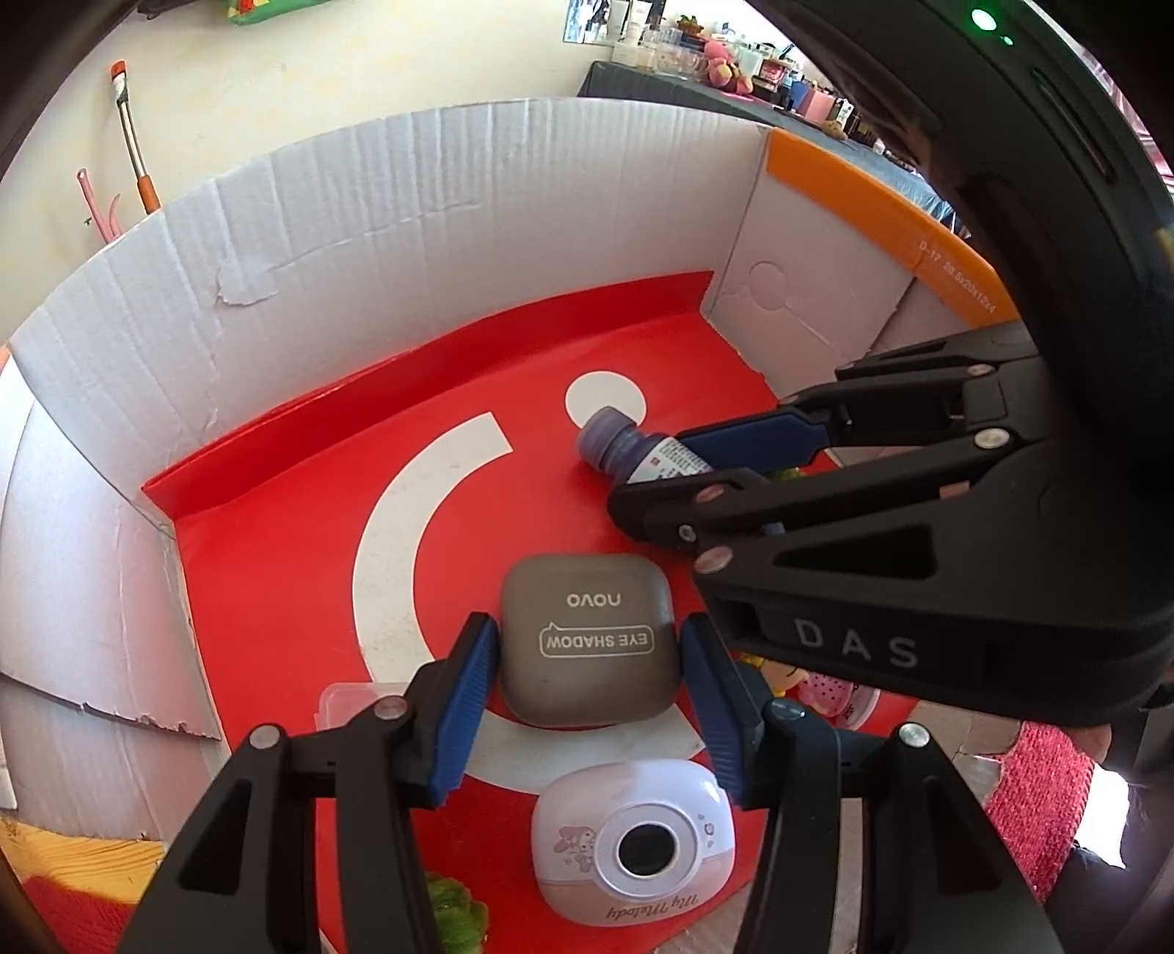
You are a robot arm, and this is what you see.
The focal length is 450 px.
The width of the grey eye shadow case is 45 millimetres.
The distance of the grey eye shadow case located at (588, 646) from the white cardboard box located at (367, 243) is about 120 millimetres.
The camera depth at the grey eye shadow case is 108 millimetres.
